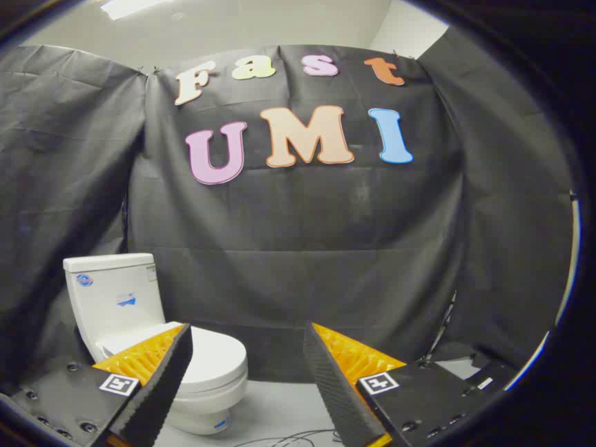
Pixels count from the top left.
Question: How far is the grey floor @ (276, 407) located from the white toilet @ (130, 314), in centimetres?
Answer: Roughly 69.8 cm

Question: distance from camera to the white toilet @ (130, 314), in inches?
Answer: Roughly 22.2 in

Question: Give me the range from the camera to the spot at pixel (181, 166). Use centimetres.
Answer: Roughly 88.9 cm

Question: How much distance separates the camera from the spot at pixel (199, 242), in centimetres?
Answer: Roughly 87.8 cm

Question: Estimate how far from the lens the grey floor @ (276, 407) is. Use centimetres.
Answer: Roughly 58.5 cm

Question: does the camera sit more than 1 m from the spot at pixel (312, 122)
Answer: No

